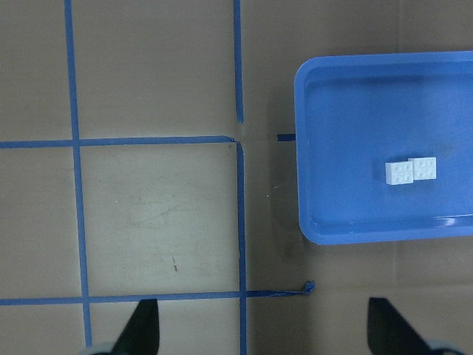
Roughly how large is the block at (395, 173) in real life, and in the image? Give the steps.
True span ≈ 3.7 cm
Opposite edges: (386, 174), (412, 172)
Span in pixels = sqrt((412 - 386)^2 + (174 - 172)^2) = 26 px
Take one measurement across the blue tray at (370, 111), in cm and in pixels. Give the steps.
True span ≈ 26.2 cm
Opposite edges: (383, 55), (389, 239)
Span in pixels = sqrt((389 - 383)^2 + (239 - 55)^2) = 184 px
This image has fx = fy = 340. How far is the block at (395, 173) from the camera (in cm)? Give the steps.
Distance from the camera = focal length * true span / span in pixels = 340 * 3.7 / 26 = 48.4 cm
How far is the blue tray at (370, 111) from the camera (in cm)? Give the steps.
Distance from the camera = focal length * true span / span in pixels = 340 * 26.2 / 184 = 48.4 cm
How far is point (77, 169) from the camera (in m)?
0.506
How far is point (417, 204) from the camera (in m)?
0.526
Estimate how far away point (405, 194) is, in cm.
52.4
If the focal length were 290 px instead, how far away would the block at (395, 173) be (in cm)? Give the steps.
Distance from the camera = focal length * true span / span in pixels = 290 * 3.7 / 26 = 41.3 cm
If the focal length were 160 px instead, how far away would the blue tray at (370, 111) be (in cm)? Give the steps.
Distance from the camera = focal length * true span / span in pixels = 160 * 26.2 / 184 = 22.8 cm
